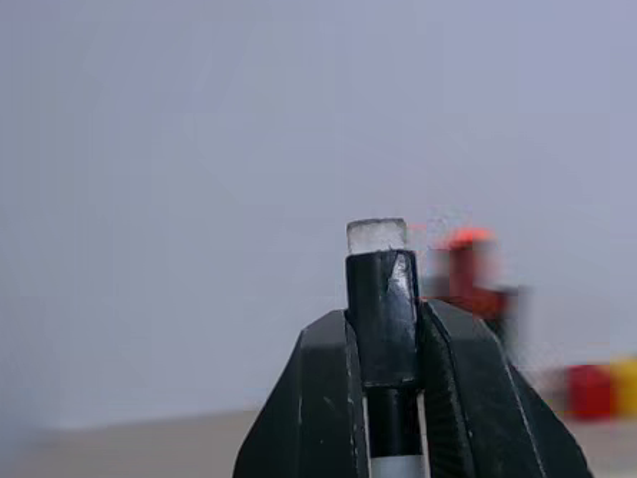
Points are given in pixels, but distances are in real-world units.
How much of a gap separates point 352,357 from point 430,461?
0.061 ft

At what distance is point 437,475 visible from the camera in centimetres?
7.3

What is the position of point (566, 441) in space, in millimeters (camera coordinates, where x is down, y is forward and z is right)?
(24, 64, 29)

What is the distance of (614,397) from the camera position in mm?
498

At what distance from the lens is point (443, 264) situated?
1.703ft

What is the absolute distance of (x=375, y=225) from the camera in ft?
0.33

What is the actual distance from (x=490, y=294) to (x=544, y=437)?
0.45 metres

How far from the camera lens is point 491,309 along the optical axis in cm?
48.5

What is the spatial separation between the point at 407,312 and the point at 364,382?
14 millimetres

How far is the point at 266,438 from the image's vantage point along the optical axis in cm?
6.7

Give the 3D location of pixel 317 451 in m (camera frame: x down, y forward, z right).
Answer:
(0.024, 0.063, 0.000)

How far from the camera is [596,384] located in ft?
1.64

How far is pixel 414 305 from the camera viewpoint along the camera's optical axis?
0.10 m

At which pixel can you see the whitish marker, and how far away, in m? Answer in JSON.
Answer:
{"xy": [390, 401], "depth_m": 0.091}

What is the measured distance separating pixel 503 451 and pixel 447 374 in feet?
0.05
